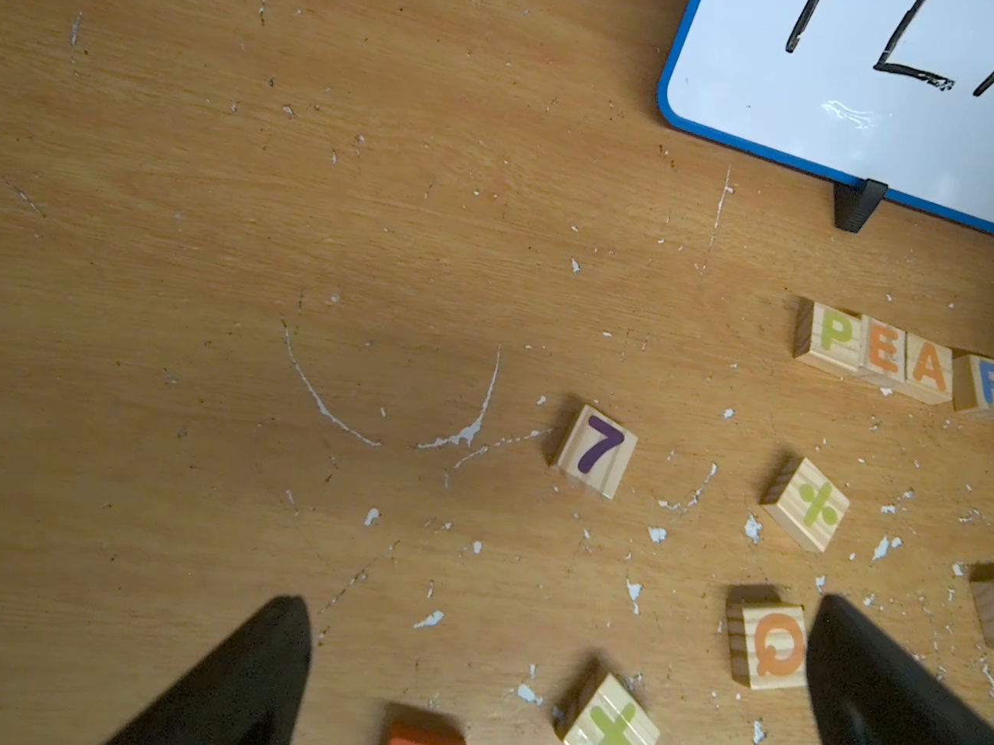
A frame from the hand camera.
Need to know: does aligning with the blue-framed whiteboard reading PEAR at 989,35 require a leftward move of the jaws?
No.
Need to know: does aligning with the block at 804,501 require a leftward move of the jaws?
No.
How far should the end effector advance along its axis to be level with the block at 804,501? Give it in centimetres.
12.6
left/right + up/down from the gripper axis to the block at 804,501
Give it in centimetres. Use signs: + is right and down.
12.8, 9.7
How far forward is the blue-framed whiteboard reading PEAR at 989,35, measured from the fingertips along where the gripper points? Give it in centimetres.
23.7
